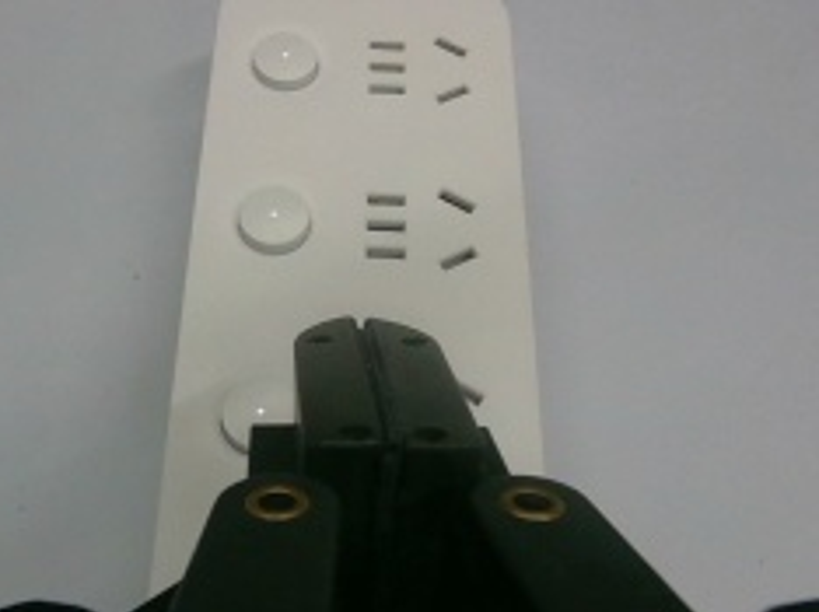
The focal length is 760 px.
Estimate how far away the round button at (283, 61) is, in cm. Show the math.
Actual size ≈ 1.4 cm
Opposite edges: (253, 61), (316, 61)
Size in pixels = 316 − 253 = 63 px
Distance = focal length × actual size ÷ size in pixels = 760 × 1.4 ÷ 63 = 16.9 cm
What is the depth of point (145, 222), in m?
0.190
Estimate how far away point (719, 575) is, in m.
0.159
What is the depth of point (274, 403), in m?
0.138
